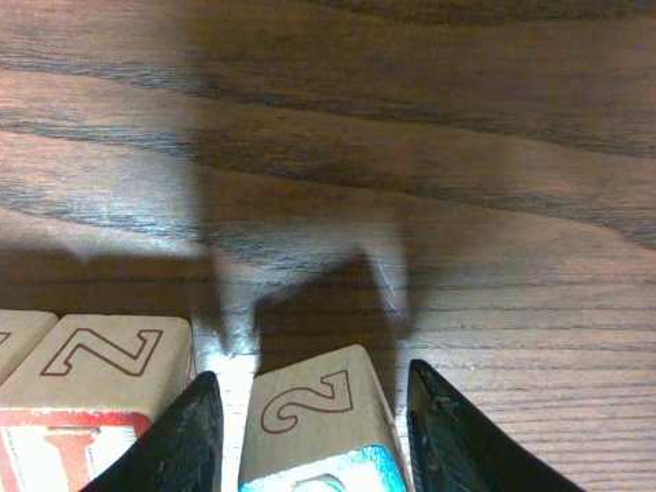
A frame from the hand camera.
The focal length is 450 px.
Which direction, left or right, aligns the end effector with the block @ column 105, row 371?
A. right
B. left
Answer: B.
